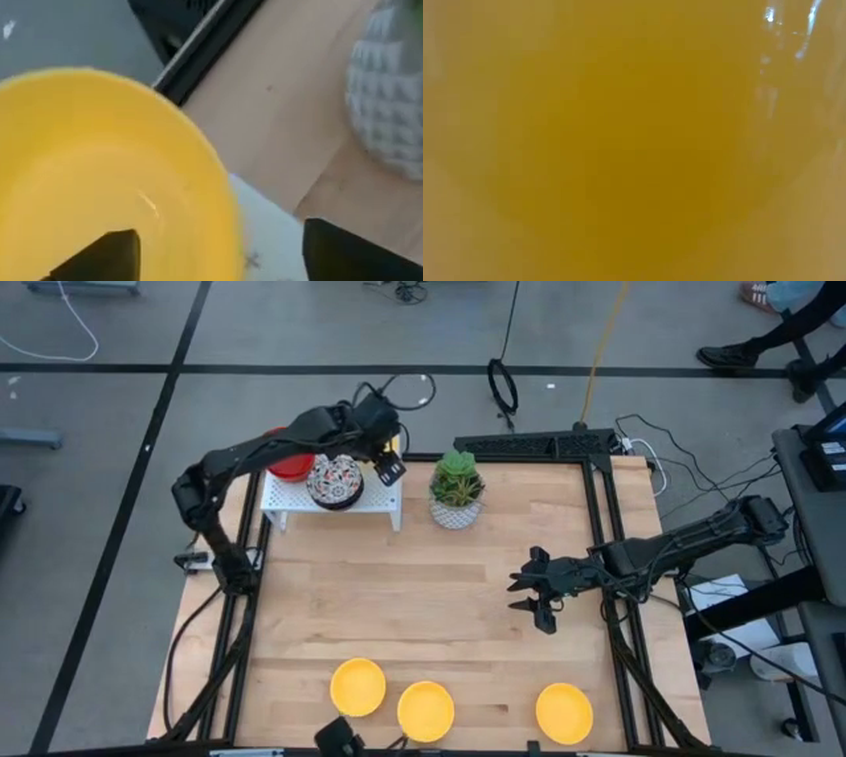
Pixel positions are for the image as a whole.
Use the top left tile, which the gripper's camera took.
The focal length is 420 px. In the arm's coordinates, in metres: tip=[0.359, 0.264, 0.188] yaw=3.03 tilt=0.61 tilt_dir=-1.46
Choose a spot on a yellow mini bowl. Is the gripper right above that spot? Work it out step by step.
Yellow mini bowl: pixel (42, 203)
Where the gripper would land: (237, 255)
Offset right in the image: about -0.075 m
Offset up in the image: about 0.018 m
Image right, in the arm's axes = (cos(yaw), sin(yaw)) = (cos(3.03), sin(3.03)) = (-0.994, 0.111)
Image up, in the arm's axes = (-sin(yaw), cos(yaw)) = (-0.111, -0.994)
Move = offset right * image right + offset up * image up = -0.075 * (-0.994, 0.111) + 0.018 * (-0.111, -0.994) = (0.073, -0.026) m
Target = tip + move = (0.359, 0.264) + (0.073, -0.026) = (0.432, 0.238) m
Length of the move = sqrt(0.073^2 + (-0.026)^2) = 0.077 m
Lined up (within 0.02 m)? 0.077 >= 0.02, so no
